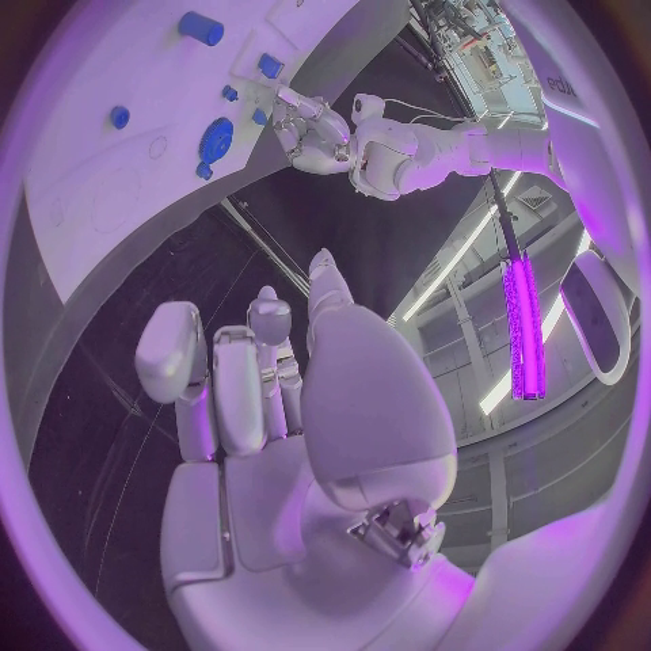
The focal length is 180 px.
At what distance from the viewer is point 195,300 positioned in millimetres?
683

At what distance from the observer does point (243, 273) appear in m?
0.86

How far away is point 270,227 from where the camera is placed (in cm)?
104.7

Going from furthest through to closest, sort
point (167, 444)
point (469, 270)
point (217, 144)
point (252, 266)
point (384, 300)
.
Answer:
point (469, 270), point (384, 300), point (252, 266), point (167, 444), point (217, 144)

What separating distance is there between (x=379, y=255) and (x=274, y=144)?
0.99 m

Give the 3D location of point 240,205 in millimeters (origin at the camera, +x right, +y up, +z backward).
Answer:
(-433, 529, -872)

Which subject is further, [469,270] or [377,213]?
[469,270]

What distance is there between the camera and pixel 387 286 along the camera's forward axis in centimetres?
133.9

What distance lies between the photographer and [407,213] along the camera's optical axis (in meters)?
1.09

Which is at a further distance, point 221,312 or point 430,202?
point 430,202

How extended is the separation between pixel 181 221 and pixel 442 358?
3263mm

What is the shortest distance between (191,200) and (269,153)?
278mm

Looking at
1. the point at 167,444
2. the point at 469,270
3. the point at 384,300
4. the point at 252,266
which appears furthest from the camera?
the point at 469,270

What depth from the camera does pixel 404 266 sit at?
1272mm

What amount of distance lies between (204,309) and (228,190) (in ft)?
1.62

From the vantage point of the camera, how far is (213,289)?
29.30 inches

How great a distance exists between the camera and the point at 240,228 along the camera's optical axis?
808 millimetres

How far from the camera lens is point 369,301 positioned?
1387mm

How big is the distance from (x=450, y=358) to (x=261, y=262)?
2943 mm

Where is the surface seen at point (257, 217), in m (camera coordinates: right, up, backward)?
(-0.369, 0.511, -0.978)

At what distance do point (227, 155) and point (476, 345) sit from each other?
2.80m

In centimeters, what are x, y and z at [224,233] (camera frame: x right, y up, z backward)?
(-45.7, 35.2, -77.2)

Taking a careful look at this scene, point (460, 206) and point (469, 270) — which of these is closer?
point (460, 206)
